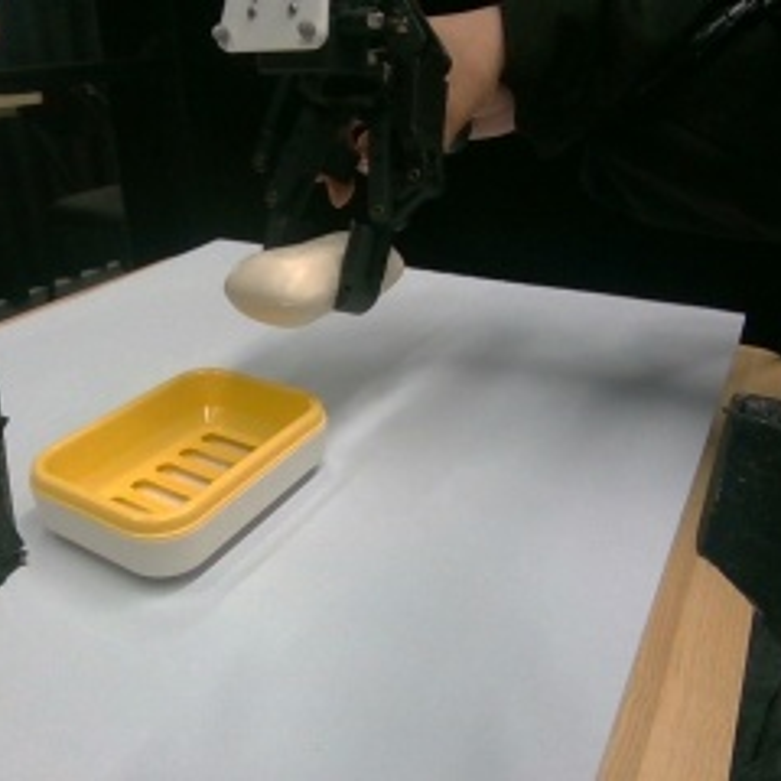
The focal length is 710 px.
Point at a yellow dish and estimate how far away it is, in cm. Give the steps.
Location: (180, 466)
Edge pixels: (68, 538), (317, 398)
Apparent span = √((317 − 68)² + (538 − 398)²) = 286 px
Physical span ≈ 13.6 cm
Distance = focal length × physical span / apparent span = 710 × 13.6 / 286 = 33.8 cm
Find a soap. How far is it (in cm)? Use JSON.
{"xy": [294, 284], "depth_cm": 30.8}
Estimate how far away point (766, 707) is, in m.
0.239
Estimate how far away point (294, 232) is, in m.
0.352
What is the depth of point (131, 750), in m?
0.228
